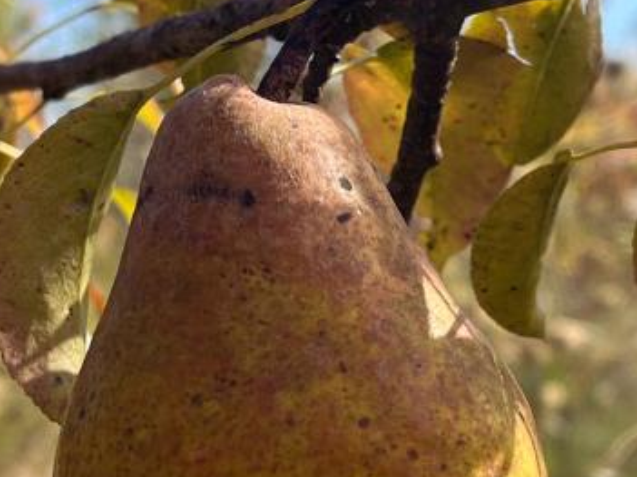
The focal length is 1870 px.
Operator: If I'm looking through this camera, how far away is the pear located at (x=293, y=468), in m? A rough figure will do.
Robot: 0.23 m or so.
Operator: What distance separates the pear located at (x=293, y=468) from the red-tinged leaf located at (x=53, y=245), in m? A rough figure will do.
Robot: It comes to 0.07 m.
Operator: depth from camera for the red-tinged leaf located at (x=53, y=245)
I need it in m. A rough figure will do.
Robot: The camera is 0.28 m from the red-tinged leaf located at (x=53, y=245).
